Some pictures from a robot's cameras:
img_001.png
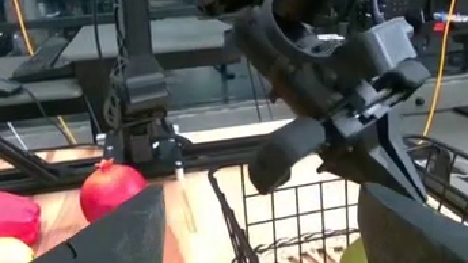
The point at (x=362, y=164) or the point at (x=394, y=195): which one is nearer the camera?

The point at (x=394, y=195).

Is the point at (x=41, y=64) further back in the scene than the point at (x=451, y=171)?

Yep.

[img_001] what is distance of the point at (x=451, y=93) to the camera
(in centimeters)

368.5 cm.

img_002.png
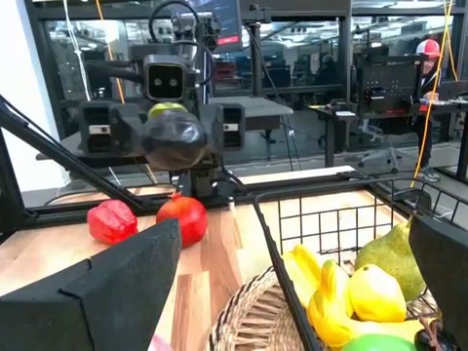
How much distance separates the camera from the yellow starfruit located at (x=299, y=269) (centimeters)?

33.6 cm.

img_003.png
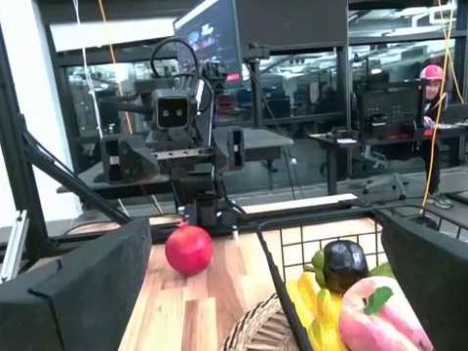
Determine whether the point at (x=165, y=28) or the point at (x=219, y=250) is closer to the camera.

The point at (x=219, y=250).

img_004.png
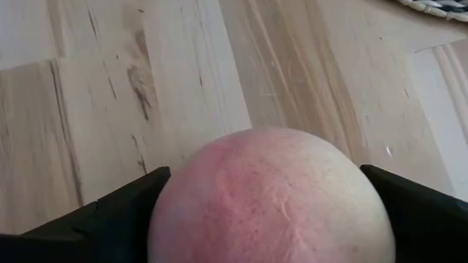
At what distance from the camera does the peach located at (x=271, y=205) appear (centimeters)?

6.7 cm.

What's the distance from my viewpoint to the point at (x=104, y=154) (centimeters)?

13.8 cm.

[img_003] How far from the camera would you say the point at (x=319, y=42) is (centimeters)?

335.3 cm.

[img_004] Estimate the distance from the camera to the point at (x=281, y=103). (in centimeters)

13.9 cm.

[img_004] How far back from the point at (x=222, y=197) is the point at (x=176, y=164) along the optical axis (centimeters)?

6.8 cm.

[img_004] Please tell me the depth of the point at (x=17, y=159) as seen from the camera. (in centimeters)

14.0 cm.

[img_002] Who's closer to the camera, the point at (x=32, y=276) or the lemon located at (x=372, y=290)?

The lemon located at (x=372, y=290).

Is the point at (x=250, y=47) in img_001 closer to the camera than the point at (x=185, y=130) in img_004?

Nope.

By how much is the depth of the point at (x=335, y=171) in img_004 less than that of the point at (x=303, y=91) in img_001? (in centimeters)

28.0 cm.

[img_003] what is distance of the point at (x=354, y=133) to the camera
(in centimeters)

237.6 cm.

